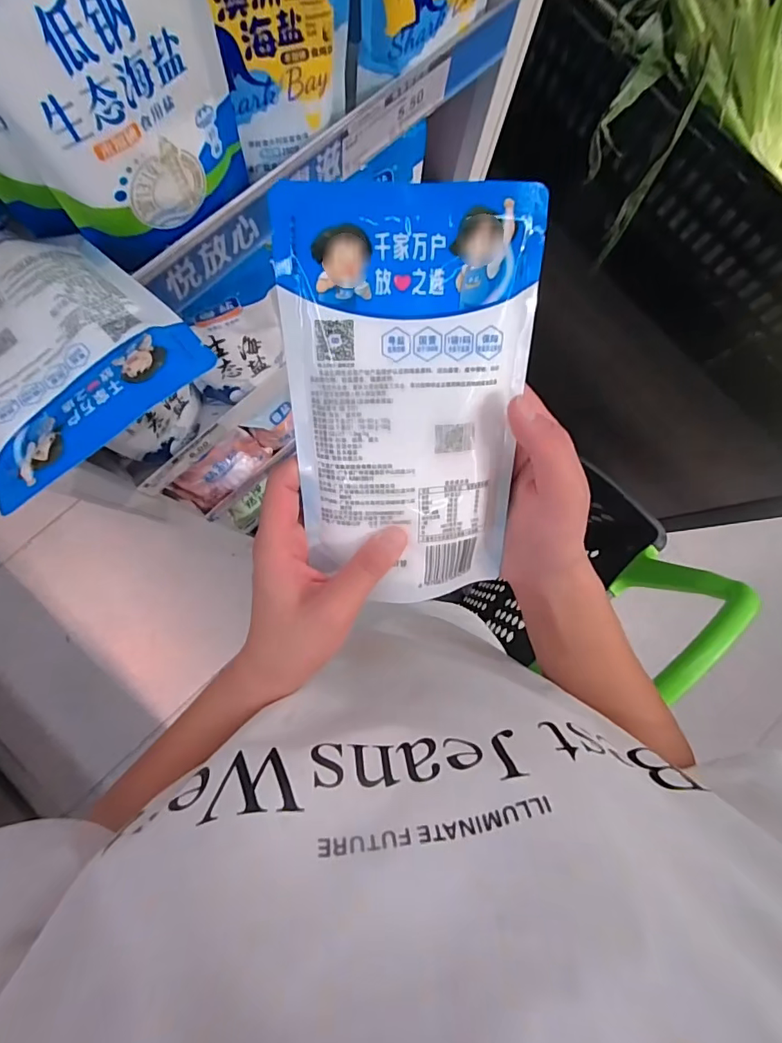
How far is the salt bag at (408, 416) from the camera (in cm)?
23.6
